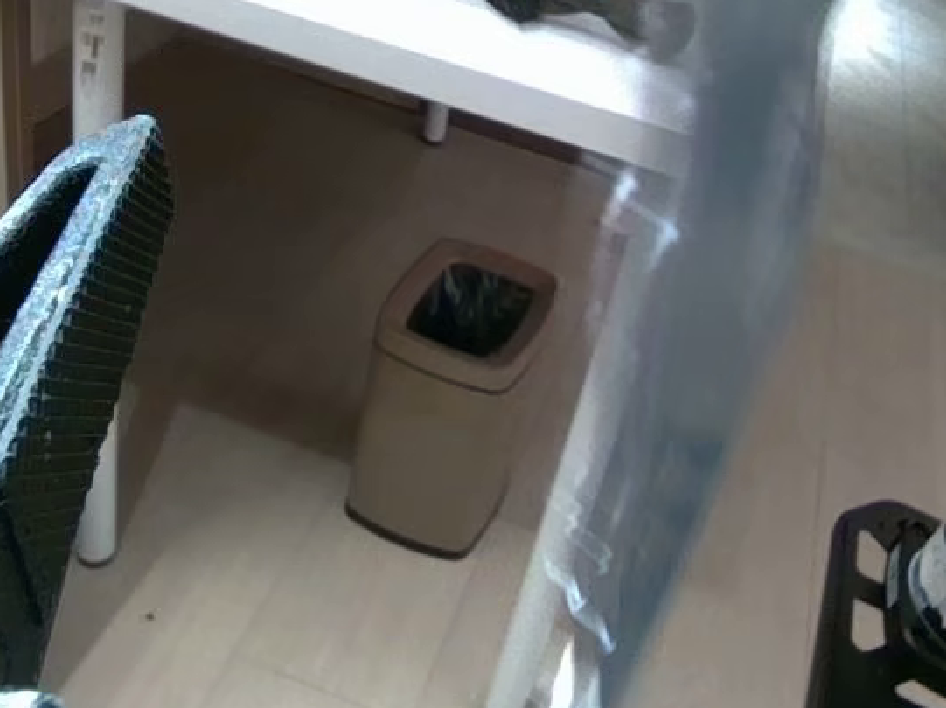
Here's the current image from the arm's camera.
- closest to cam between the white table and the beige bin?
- The white table
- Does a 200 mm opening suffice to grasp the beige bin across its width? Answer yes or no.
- Yes
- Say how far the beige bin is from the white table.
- Approx. 509 mm
